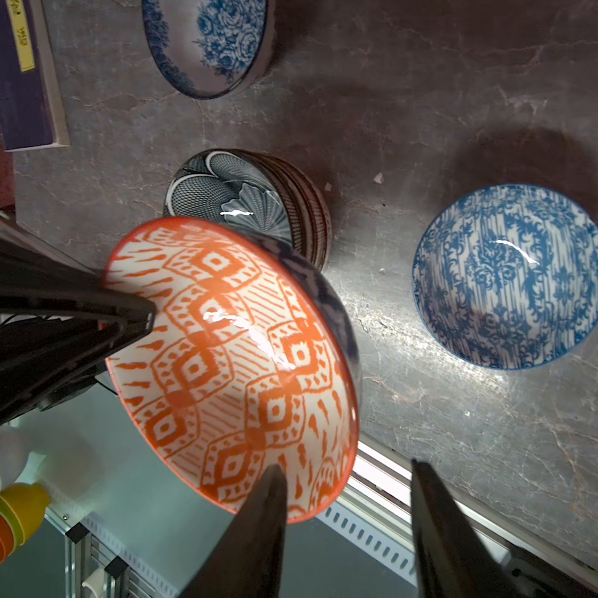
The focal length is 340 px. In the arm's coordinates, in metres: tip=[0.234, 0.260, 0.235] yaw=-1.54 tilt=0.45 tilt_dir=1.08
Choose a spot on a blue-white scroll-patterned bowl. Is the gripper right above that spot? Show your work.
Blue-white scroll-patterned bowl: at (510, 264)
Going straight down, the gripper lands at: (435, 309)
Gap right in the image: about 0.049 m
Gap up in the image: about 0.030 m
Image right, in the arm's axes = (cos(yaw), sin(yaw)) = (cos(-1.54), sin(-1.54)) = (0.031, -1.000)
Image up, in the arm's axes = (-sin(yaw), cos(yaw)) = (1.000, 0.031)
Move = gap right * image right + gap up * image up = 0.049 * (0.031, -1.000) + 0.030 * (1.000, 0.031) = (0.032, -0.048) m
Target = tip + move = (0.234, 0.260) + (0.032, -0.048) = (0.266, 0.212) m
Distance to move = sqrt(0.032^2 + (-0.048)^2) = 0.058 m
Lined up (within 0.02 m)? 0.058 >= 0.02, so no
